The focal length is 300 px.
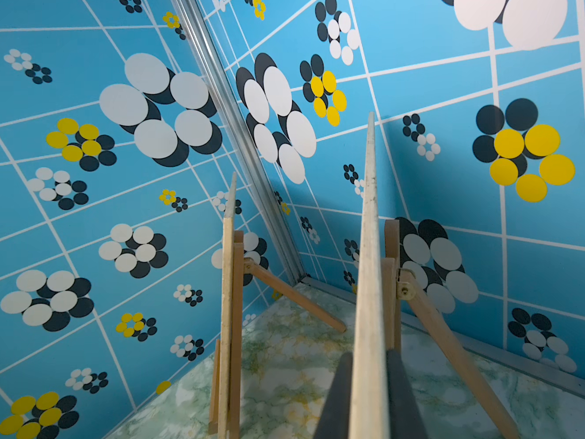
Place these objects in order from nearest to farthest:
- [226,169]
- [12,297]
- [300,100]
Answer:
[300,100]
[12,297]
[226,169]

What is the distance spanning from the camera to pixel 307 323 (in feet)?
2.12

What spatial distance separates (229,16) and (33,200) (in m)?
0.47

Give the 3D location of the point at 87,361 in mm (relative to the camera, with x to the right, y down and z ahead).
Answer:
(-371, 246, 677)

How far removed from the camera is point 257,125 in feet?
2.32

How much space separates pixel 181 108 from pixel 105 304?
0.40m

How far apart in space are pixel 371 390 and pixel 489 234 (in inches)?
14.51

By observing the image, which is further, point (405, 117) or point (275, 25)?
point (275, 25)

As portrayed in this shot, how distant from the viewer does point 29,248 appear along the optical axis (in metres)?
0.62

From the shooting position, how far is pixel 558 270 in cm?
29.3

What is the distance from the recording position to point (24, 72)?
599 millimetres

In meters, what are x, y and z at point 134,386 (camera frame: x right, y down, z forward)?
(-0.310, 0.315, 0.717)

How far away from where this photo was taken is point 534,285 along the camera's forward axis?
0.32 meters

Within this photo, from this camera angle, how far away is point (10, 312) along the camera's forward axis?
623 mm

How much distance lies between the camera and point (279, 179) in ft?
2.40

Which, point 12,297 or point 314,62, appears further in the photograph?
point 12,297

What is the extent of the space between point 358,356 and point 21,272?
717 mm

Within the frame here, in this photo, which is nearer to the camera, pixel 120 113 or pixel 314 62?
pixel 314 62

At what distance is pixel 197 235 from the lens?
749 millimetres

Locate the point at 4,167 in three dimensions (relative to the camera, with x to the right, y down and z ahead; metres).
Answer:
(-0.460, -0.084, 0.602)

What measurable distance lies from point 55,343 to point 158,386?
208mm

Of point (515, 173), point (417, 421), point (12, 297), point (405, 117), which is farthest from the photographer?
point (12, 297)

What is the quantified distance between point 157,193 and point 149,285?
18.3cm
